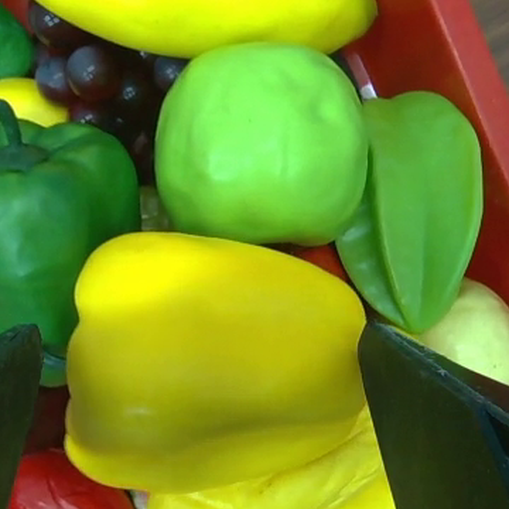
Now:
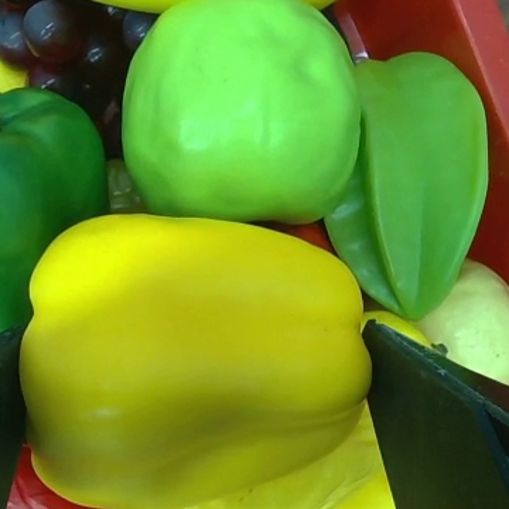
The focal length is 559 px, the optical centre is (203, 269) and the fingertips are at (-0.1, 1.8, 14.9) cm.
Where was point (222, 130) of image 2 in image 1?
[246, 163]
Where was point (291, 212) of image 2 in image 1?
[307, 235]
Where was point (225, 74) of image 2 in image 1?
[249, 115]
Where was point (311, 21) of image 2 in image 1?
[324, 69]
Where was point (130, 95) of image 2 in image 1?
[164, 131]
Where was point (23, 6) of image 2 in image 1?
[65, 51]
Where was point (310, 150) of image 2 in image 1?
[323, 181]
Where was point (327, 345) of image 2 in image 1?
[332, 354]
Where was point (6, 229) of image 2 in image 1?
[58, 245]
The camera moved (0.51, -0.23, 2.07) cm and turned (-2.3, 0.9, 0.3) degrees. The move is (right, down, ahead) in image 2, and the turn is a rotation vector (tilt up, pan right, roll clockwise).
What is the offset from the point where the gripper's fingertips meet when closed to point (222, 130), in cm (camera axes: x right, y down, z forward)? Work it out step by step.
Match in image 1: (246, 163)
Lens distortion: small
With the camera's turn undone = (246, 163) rotated by (2.3, -0.9, -0.3) degrees = (237, 139)
Parallax in x = 237 − 222 = 15 px
Pixels from centre = 237 − 203 = 34 px
Depth = (focal length × move right − pixels from centre × move ahead) / parallax = (559 × 0.51 − 34 × 2.07) / 15 = (285.09 − 70.38) / 15 = 214.71 / 15 = 14.3 cm
Right of the camera = (x − centre x) × depth / focal length = (222 − 203) × 14.3 / 559 = 0.5 cm
Down from the camera = (y − centre y) × depth / focal length = (130 − 269) × 14.3 / 559 = -3.6 cm
From the fingertips = (right, down, depth) − fingertips = (0.5, -3.6, 14.3) − (-0.1, 1.8, 14.9) = (0.6, -5.4, -0.6) cm
Would the fingertips close on that exact spot? no
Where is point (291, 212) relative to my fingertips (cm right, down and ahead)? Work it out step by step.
Match in image 1: (307, 235)
Lens distortion: small
With the camera's turn undone = (307, 235) rotated by (2.3, -0.9, -0.3) degrees = (298, 212)
Parallax in x = 298 − 291 = 7 px, too small to triangulate
Depth by eye ≈ 16.7 cm
Right of the camera = (x − centre x) × depth / focal length = (291 − 203) × 16.7 / 559 = 2.6 cm
Down from the camera = (y − centre y) × depth / focal length = (212 − 269) × 16.7 / 559 = -1.7 cm
From the fingertips = (right, down, depth) − fingertips = (2.6, -1.7, 16.7) − (-0.1, 1.8, 14.9) = (2.7, -3.5, 1.8) cm
Would the fingertips close on that exact spot? no
